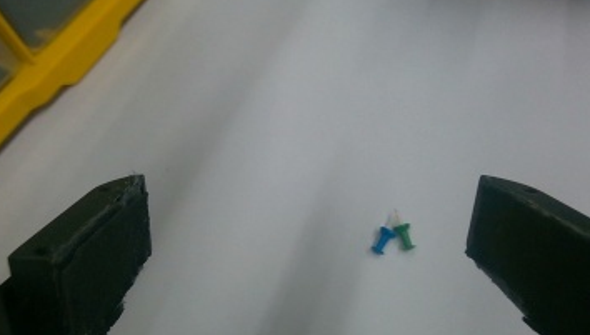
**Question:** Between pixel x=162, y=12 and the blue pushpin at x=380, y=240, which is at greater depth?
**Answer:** Farther: pixel x=162, y=12

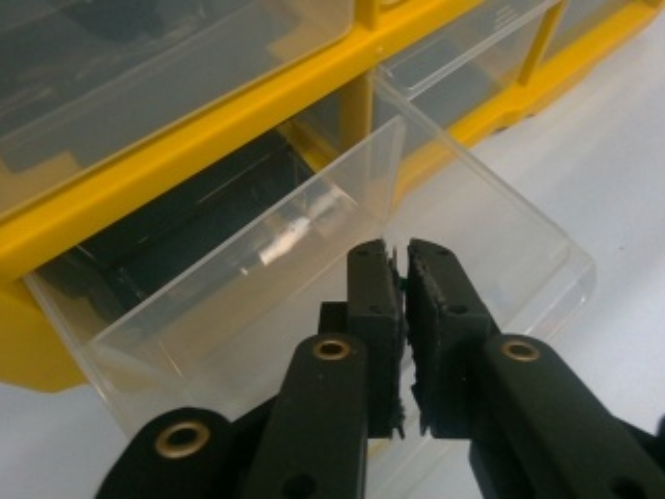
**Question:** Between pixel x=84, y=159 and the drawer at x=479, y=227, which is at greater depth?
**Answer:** Farther: the drawer at x=479, y=227

